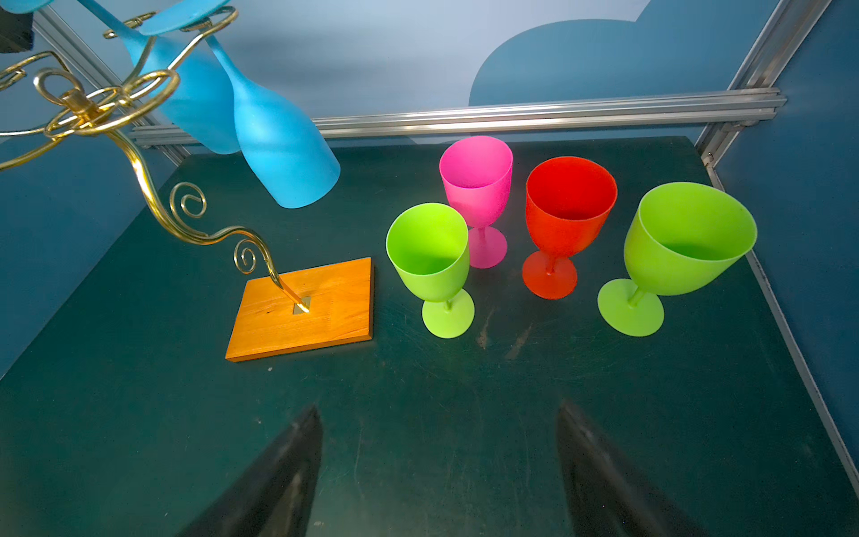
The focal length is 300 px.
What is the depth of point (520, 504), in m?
0.30
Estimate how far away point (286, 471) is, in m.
0.07
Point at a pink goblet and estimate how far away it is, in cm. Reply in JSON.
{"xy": [475, 166], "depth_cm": 39.3}
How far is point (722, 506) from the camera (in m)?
0.28
